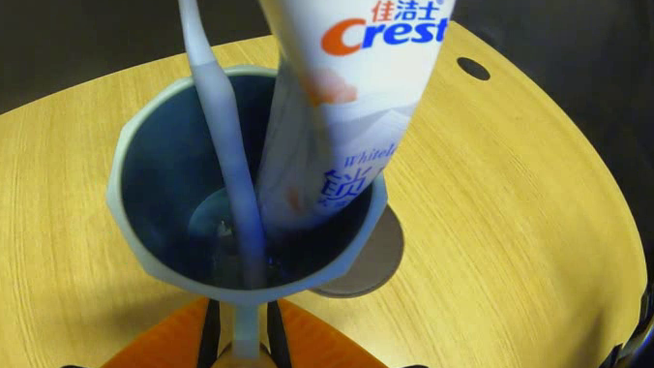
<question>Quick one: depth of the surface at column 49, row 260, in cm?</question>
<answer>Maybe 18.3 cm.</answer>
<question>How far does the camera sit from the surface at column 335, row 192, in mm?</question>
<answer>It's 91 mm away.</answer>
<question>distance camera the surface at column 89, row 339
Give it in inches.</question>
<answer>Its depth is about 6.5 in.</answer>
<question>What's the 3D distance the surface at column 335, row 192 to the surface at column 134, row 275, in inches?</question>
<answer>Just about 8.2 in.</answer>
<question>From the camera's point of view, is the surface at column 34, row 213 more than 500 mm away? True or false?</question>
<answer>false</answer>
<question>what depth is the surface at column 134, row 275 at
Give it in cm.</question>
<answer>That's 20.5 cm.</answer>
